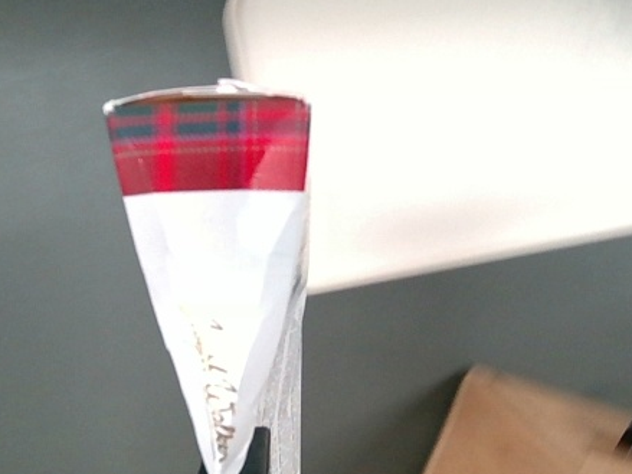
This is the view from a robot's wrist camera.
**Range to the box near <222, 265>?**
Roughly 12.9 centimeters

**Give the depth of the point at <205, 128> relative to the camera.**
Roughly 13.0 centimeters

**Give me the range from the camera to the tray near <487, 105>.**
Roughly 50.9 centimeters

**Taking depth into account, what's the distance between the tray near <487, 105> and the box near <222, 265>?**
Roughly 43.4 centimeters

